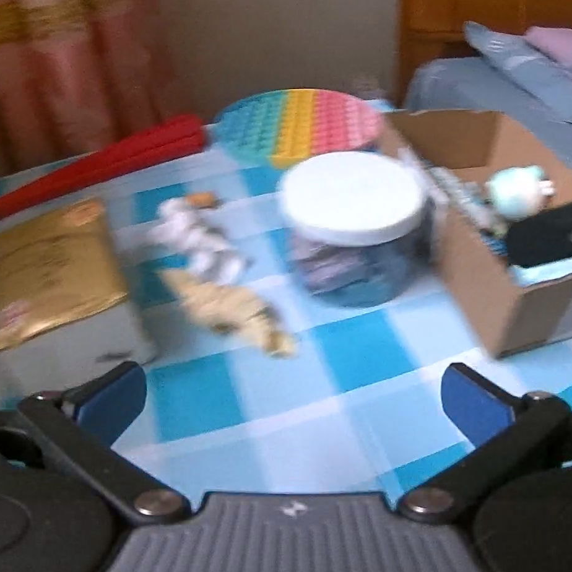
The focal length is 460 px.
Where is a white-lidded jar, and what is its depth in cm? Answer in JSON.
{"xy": [352, 208], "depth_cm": 28.4}
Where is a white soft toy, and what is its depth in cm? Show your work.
Pixel: (214, 262)
Endpoints: (158, 210), (238, 278)
Size in pixels = √((238 − 158)² + (278 − 210)²) = 105 px
Real size ≈ 8.2 cm
Depth = focal length × real size / size in pixels = 460 × 8.2 / 105 = 35.9 cm
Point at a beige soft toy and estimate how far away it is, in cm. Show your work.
Pixel: (225, 309)
Endpoints: (219, 333), (238, 286)
Size in pixels = √((238 − 219)² + (333 − 286)²) = 51 px
Real size ≈ 3.4 cm
Depth = focal length × real size / size in pixels = 460 × 3.4 / 51 = 30.7 cm
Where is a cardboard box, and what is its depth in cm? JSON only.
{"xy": [510, 317], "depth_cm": 23.7}
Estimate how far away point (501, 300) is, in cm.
24.2
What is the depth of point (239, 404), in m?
0.258
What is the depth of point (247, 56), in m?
1.138
